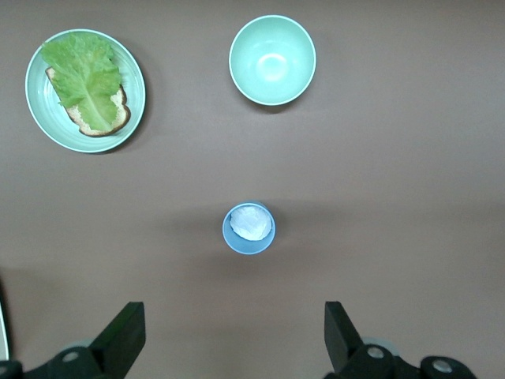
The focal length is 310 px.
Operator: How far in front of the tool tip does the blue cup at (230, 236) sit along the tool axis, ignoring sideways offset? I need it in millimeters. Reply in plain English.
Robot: Moving straight along its axis, the tool tip reaches the level of the blue cup at (230, 236) after 354 millimeters.
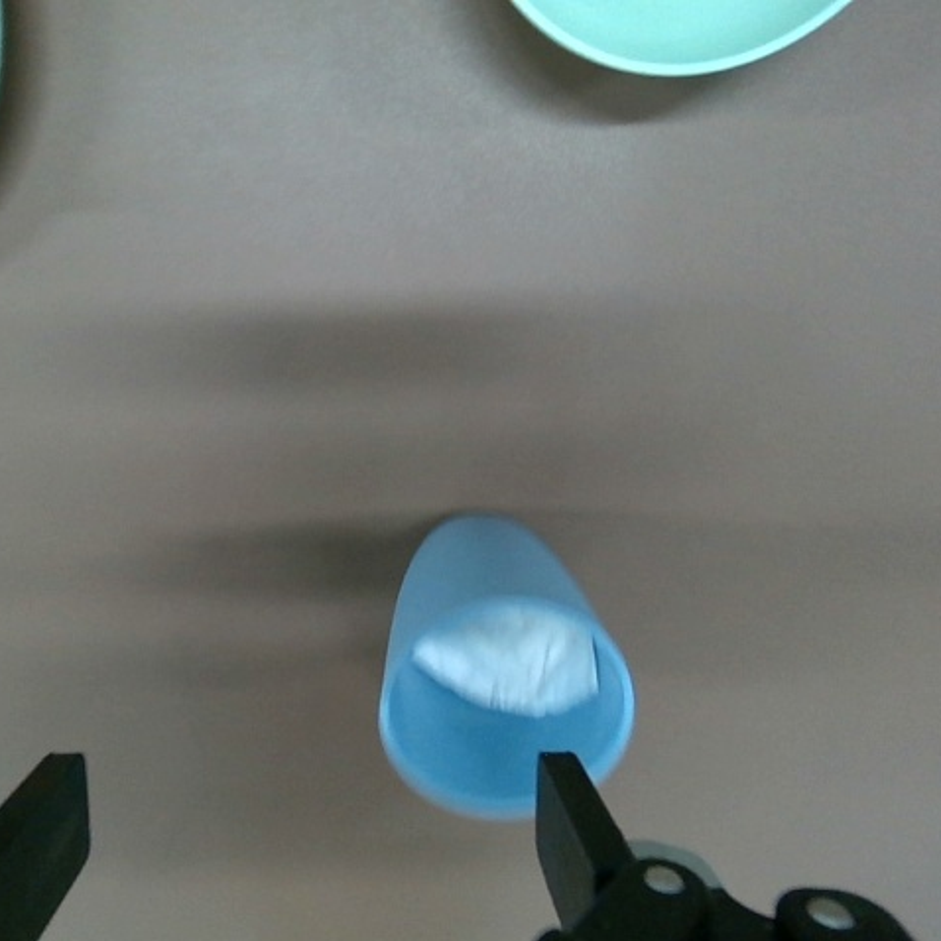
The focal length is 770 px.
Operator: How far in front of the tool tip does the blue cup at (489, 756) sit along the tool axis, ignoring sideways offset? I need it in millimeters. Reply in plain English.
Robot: Moving straight along its axis, the tool tip reaches the level of the blue cup at (489, 756) after 105 millimeters.
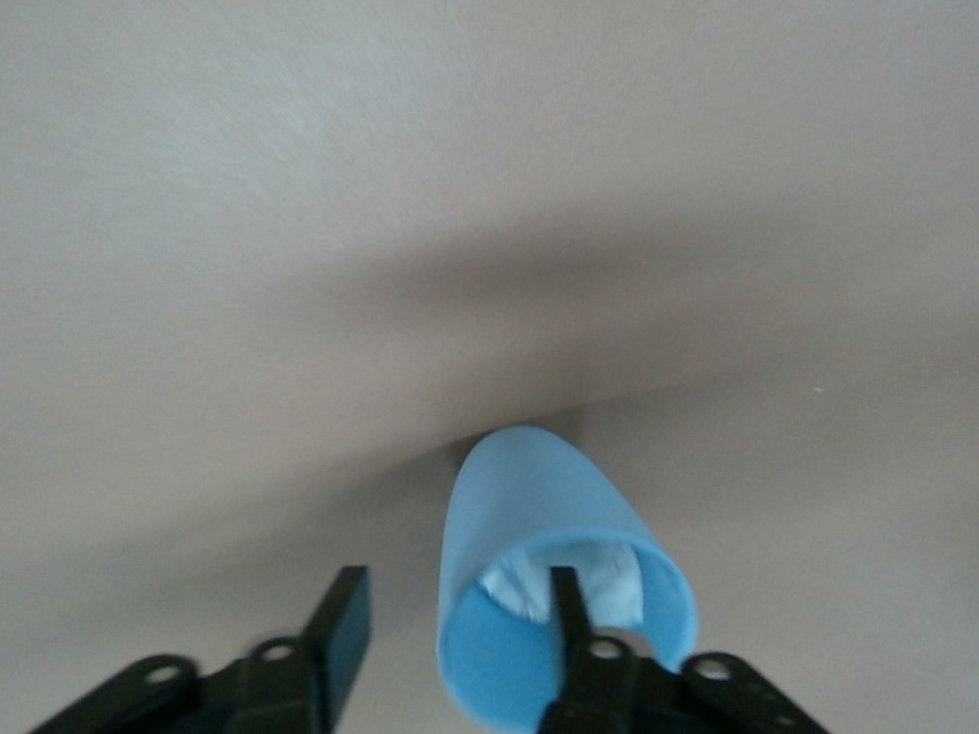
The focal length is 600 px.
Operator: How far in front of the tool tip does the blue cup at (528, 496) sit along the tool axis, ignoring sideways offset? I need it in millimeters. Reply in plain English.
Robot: Moving straight along its axis, the tool tip reaches the level of the blue cup at (528, 496) after 28 millimeters.
